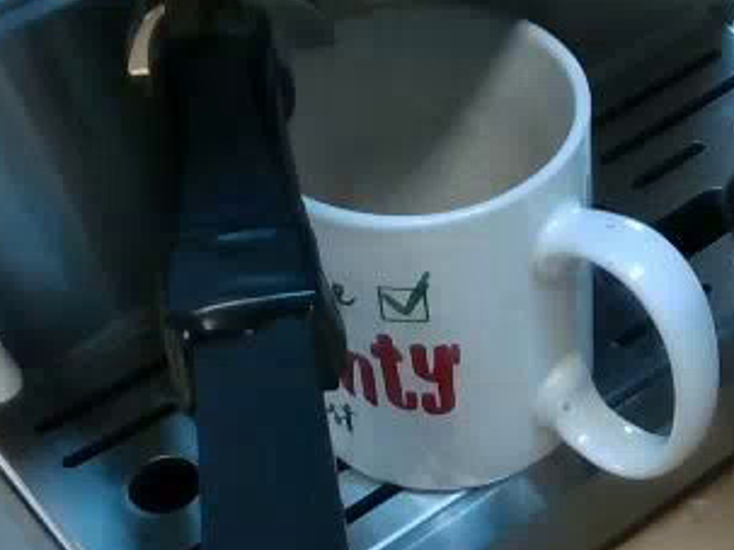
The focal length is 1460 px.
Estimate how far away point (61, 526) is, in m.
0.37
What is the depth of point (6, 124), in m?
0.35
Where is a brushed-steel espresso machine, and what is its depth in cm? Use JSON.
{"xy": [78, 398], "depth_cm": 39.8}
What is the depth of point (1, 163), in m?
0.35
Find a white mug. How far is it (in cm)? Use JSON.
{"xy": [439, 124], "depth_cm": 36.2}
